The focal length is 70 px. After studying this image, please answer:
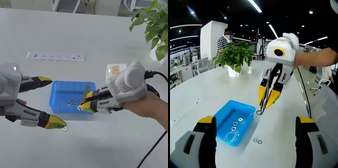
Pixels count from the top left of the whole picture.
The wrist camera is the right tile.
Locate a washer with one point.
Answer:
(259, 112)

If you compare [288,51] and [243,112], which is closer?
[288,51]

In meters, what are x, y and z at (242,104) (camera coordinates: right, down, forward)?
(-0.048, 0.083, 0.289)

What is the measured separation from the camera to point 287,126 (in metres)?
0.234

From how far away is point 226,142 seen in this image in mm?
140

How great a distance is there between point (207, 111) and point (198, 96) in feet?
0.606

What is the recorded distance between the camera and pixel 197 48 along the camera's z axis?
399.4cm

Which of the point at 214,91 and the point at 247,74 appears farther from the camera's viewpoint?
the point at 247,74

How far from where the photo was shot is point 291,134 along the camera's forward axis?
0.650ft

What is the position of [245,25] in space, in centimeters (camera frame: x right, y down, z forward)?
(-49.2, -338.2, 326.4)

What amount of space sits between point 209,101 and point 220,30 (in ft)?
11.736

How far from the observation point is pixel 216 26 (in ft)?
7.239

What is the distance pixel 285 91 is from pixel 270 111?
0.228 metres

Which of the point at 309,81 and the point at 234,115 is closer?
the point at 234,115

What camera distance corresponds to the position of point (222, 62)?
0.615 meters

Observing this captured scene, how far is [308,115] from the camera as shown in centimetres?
27.9

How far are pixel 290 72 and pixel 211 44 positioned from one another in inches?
130.60

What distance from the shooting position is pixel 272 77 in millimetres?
204
